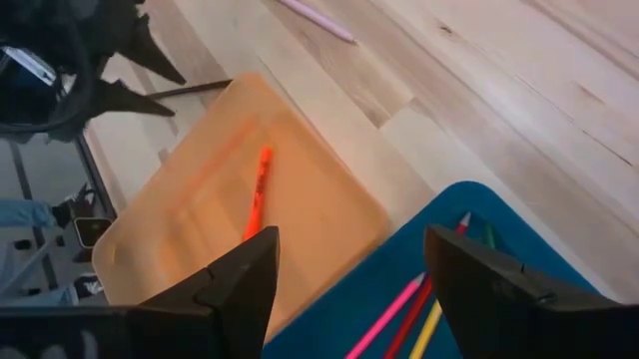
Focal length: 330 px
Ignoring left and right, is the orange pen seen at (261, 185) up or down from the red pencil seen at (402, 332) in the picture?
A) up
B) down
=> A
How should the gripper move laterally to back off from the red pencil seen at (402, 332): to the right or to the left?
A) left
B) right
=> A
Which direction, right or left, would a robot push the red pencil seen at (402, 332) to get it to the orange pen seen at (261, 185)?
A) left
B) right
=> A
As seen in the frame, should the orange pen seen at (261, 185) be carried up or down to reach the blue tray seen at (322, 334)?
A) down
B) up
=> A
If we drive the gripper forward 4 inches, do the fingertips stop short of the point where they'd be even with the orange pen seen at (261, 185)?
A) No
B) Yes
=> B
